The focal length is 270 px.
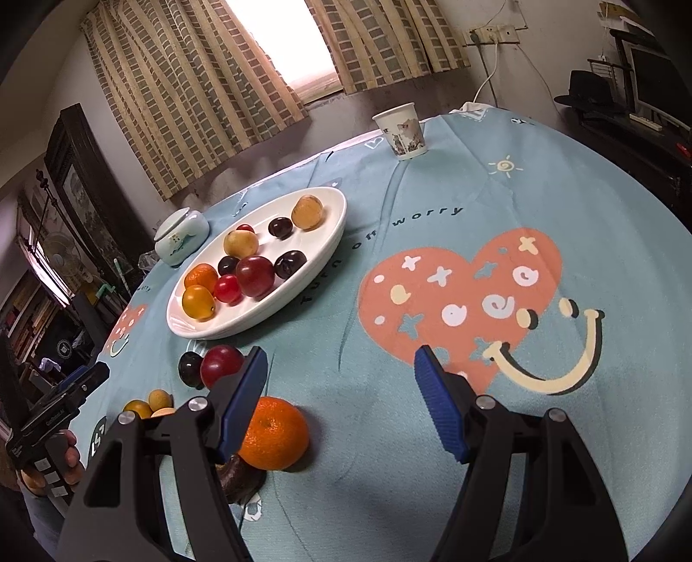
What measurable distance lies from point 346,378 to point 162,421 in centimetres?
11.4

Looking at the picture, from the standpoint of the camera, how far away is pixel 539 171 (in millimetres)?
205

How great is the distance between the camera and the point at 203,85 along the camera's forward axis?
74.1 cm

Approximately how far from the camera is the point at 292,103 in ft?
2.80

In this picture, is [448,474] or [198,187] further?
[198,187]

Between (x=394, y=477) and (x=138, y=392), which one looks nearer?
(x=394, y=477)

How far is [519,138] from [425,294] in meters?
0.29

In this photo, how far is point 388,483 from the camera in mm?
104

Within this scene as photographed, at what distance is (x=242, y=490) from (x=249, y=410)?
82 millimetres

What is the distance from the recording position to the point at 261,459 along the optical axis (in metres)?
0.11

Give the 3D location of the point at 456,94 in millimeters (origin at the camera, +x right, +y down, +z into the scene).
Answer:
(443, -736, 776)

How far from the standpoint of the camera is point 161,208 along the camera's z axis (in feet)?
4.17

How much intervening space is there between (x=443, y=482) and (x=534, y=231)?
18.5 centimetres

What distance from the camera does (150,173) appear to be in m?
1.03

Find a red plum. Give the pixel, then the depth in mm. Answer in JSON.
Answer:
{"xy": [221, 365], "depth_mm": 172}

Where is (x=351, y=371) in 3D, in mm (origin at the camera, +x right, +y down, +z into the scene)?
(5, 56, 162)

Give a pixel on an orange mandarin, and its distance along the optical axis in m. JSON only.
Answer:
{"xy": [273, 433], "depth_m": 0.120}

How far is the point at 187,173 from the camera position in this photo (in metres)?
1.03

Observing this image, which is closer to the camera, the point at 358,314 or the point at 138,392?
the point at 358,314
